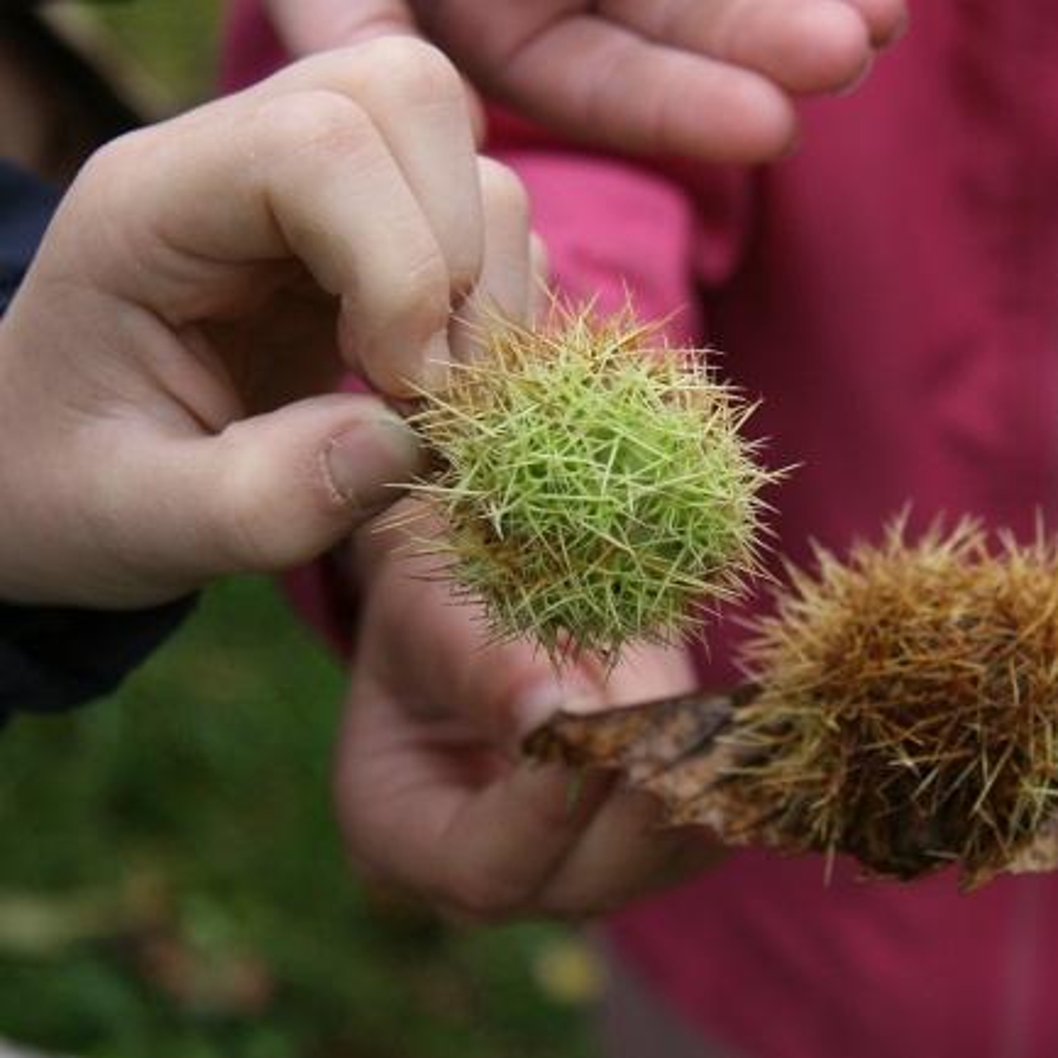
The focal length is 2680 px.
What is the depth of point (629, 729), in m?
0.41
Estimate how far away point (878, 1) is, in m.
0.45
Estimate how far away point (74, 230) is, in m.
0.37
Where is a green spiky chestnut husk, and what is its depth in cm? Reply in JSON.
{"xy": [592, 485], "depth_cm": 35.0}
